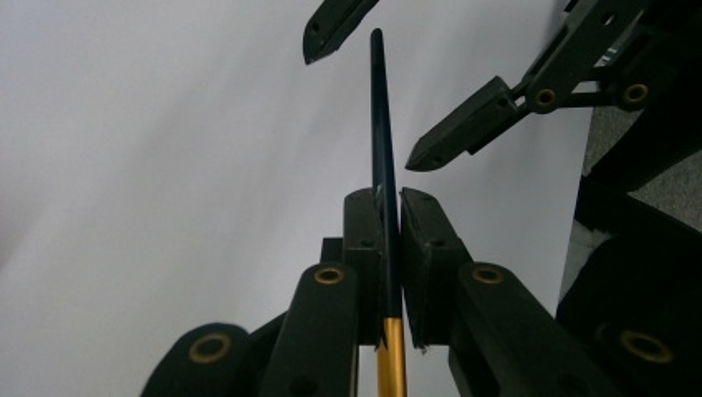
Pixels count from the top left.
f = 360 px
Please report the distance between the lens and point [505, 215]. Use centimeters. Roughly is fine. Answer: 22 cm, roughly.
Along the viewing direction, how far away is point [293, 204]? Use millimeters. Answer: I'd say 215 mm.
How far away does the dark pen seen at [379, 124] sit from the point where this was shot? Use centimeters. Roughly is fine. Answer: 10 cm, roughly.
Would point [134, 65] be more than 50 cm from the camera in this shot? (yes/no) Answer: no
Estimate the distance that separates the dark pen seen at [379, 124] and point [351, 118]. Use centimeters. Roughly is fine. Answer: 14 cm
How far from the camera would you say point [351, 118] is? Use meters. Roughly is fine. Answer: The depth is 0.24 m.
